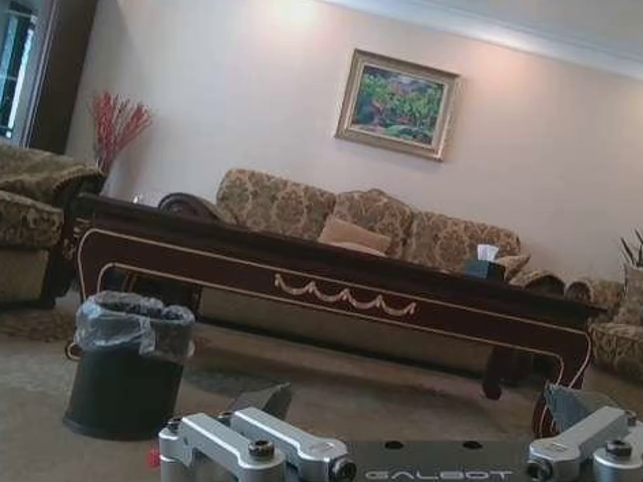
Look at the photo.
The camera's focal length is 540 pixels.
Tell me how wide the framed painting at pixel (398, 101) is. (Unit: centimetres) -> about 79.8 centimetres
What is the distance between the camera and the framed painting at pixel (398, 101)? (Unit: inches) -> about 154.1 inches
